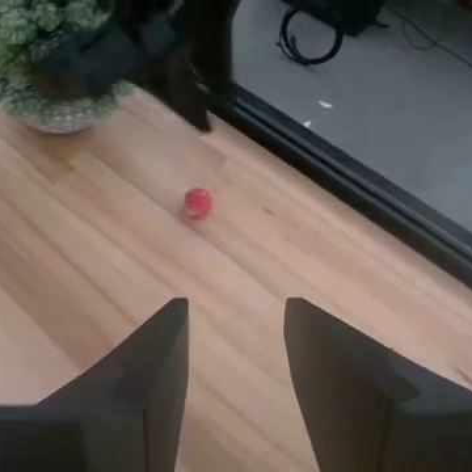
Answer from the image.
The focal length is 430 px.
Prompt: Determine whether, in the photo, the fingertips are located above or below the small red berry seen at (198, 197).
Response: The fingertips appear below the small red berry seen at (198, 197) in the photo.

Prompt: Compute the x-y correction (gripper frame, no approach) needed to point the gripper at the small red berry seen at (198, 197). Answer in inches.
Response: Move 0.6 inches to the left and 1.6 inches down.

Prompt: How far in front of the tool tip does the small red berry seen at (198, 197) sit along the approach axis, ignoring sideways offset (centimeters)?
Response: 26.8 centimeters in the pointing direction.

